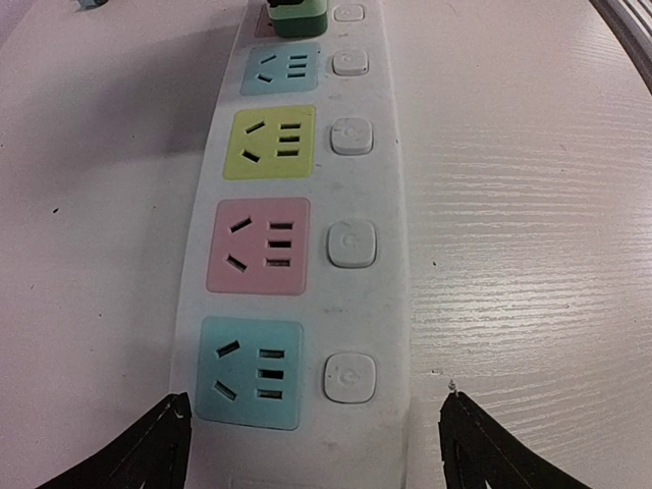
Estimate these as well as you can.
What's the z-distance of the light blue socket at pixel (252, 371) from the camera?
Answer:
0.100 m
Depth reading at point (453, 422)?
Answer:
0.084 m
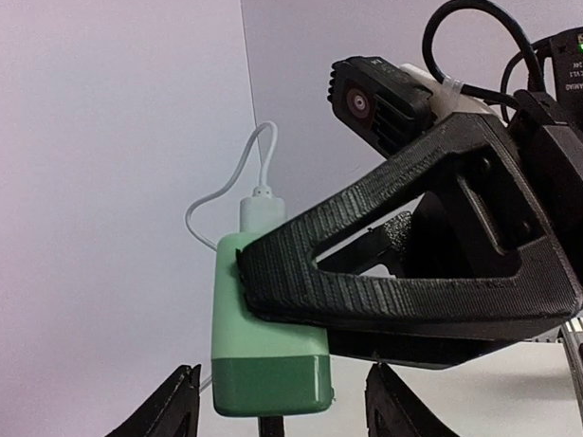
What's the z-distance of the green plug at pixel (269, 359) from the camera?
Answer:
0.065 m
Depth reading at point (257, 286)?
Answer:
0.067 m
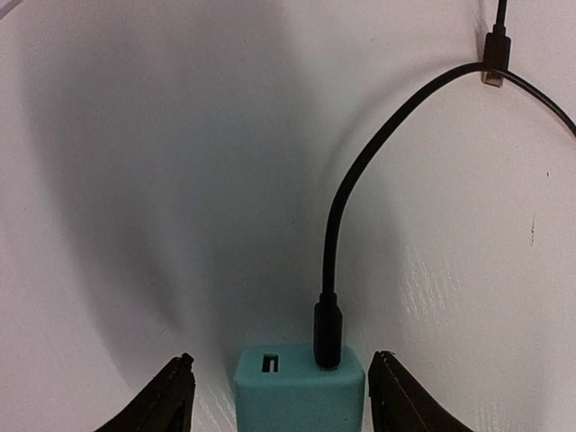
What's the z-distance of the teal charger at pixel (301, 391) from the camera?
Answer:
0.079 m
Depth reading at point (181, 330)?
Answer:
0.105 m
